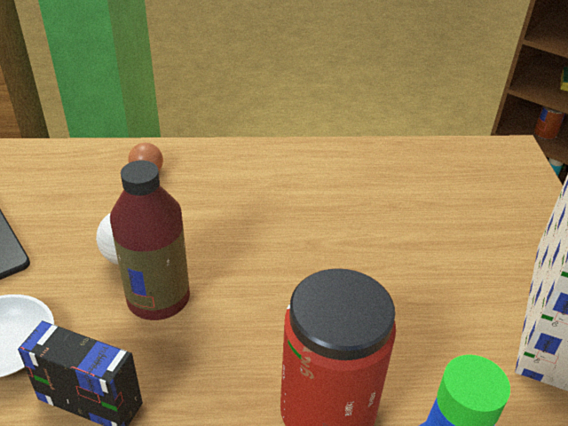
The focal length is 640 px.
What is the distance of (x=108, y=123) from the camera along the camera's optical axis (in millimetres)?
1599

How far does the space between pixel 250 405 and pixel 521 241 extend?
0.351 meters

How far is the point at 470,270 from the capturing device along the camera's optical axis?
662mm

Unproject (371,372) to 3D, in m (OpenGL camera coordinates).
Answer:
(0.060, -0.109, -0.440)

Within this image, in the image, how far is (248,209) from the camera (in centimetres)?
72.1

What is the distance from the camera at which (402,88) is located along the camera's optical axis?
2.699 metres

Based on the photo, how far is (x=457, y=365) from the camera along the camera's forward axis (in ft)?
0.977

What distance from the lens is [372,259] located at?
0.669 meters

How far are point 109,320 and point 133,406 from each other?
0.106 metres

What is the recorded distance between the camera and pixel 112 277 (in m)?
0.640

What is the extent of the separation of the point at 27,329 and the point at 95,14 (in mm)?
1001

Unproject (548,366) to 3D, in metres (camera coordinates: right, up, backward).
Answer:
(0.227, -0.132, -0.548)

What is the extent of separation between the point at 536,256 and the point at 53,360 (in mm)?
484

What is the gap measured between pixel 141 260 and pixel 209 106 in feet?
6.762

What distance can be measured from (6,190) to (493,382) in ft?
2.002

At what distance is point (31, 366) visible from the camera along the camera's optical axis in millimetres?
500

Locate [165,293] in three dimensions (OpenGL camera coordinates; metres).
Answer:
(-0.107, -0.072, -0.581)

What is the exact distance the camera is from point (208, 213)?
71.4 cm
